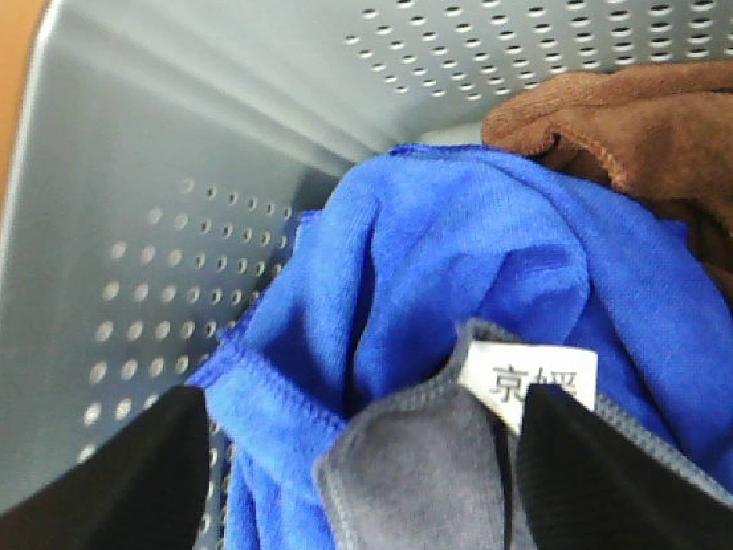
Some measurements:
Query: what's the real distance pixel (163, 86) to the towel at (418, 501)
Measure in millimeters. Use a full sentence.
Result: Taking depth into account, pixel (163, 86) and the towel at (418, 501) are 126 mm apart.
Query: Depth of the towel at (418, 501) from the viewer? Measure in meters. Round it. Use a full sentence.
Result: Relative to the camera, the towel at (418, 501) sits at a depth of 0.17 m.
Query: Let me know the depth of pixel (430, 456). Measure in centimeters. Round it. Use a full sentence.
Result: The depth of pixel (430, 456) is 16 cm.
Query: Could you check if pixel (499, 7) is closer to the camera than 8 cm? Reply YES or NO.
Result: NO
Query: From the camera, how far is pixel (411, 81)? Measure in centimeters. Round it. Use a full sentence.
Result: The range from the camera to pixel (411, 81) is 22 cm.
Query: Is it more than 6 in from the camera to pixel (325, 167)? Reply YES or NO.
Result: YES
